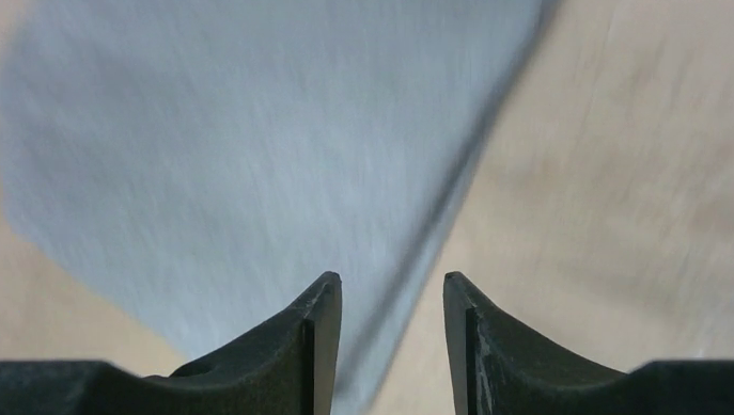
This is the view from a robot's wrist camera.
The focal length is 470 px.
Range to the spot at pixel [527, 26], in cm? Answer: 19.3
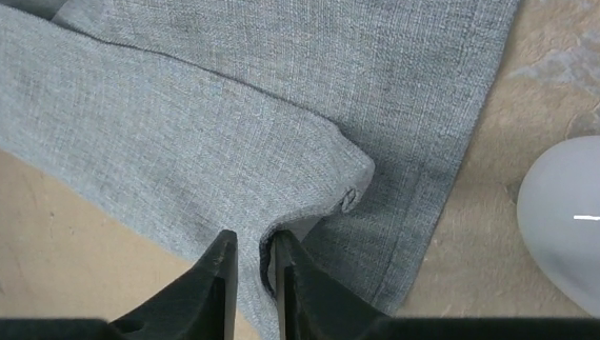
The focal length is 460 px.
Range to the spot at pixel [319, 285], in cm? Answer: 9.5
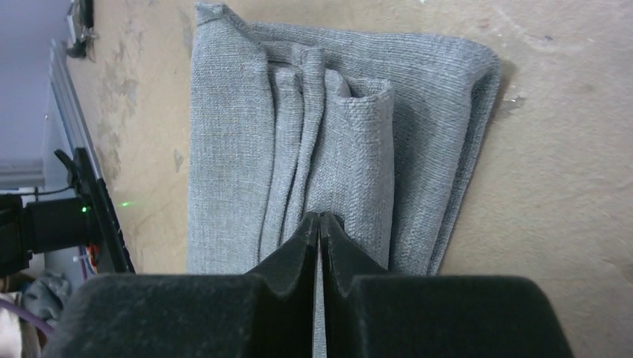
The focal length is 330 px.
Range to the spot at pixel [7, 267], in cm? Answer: 33.3
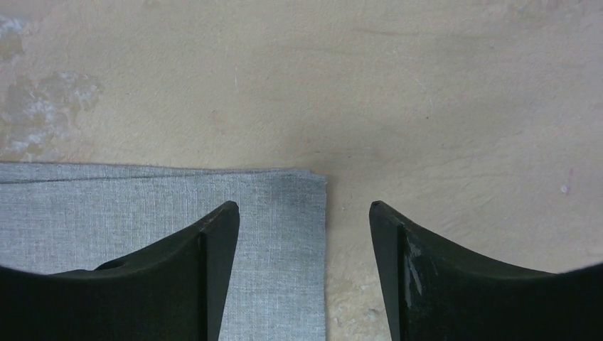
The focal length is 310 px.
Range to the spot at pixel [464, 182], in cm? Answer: 19.0
